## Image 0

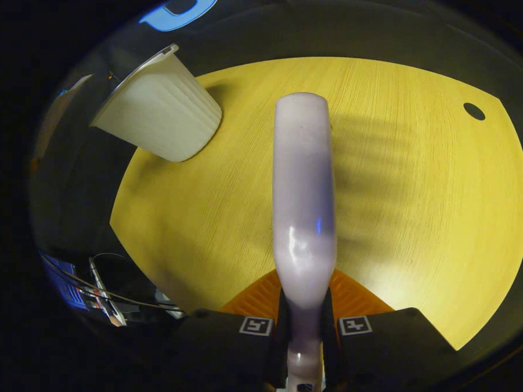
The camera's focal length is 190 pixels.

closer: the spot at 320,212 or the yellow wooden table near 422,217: spot at 320,212
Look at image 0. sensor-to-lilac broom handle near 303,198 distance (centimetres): 9
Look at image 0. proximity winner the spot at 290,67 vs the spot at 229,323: spot at 229,323
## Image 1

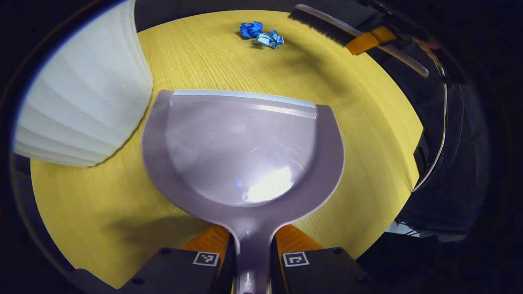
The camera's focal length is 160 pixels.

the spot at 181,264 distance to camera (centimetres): 5
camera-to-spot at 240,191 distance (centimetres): 15
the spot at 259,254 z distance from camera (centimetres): 9
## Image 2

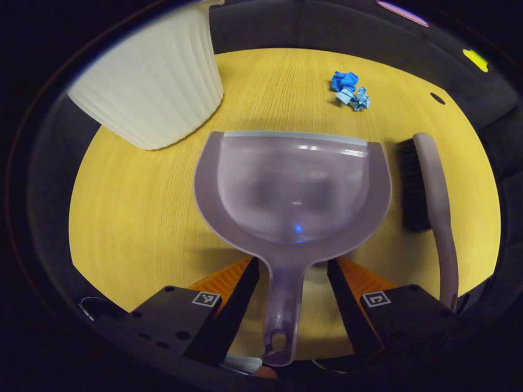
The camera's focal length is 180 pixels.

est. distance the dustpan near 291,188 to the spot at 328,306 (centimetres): 15
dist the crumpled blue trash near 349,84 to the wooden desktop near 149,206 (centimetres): 36
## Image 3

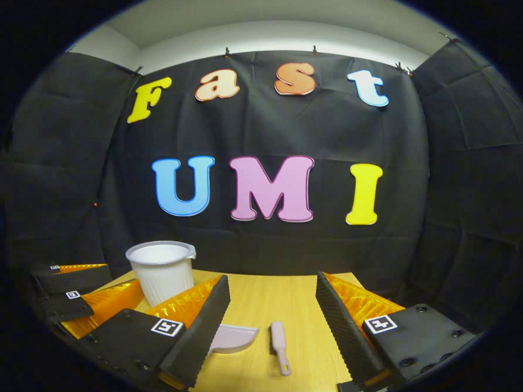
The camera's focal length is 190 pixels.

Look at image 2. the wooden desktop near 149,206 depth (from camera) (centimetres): 21
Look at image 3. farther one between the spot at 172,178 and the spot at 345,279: spot at 172,178
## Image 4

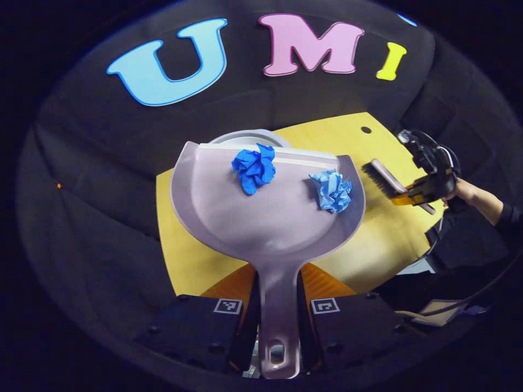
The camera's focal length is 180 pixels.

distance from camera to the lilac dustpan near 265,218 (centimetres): 16
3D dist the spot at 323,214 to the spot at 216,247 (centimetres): 10
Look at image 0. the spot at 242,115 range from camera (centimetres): 24
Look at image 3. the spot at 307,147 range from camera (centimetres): 54
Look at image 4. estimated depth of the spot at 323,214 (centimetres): 16
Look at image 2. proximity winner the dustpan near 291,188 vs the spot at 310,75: dustpan near 291,188
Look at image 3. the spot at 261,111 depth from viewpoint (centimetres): 55
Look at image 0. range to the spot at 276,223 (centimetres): 10
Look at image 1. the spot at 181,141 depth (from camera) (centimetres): 15
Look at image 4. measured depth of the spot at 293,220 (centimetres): 16
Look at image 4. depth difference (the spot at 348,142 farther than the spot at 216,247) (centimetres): 38
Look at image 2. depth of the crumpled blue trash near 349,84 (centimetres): 19
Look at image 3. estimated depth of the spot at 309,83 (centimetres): 53
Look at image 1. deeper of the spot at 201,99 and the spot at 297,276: spot at 201,99
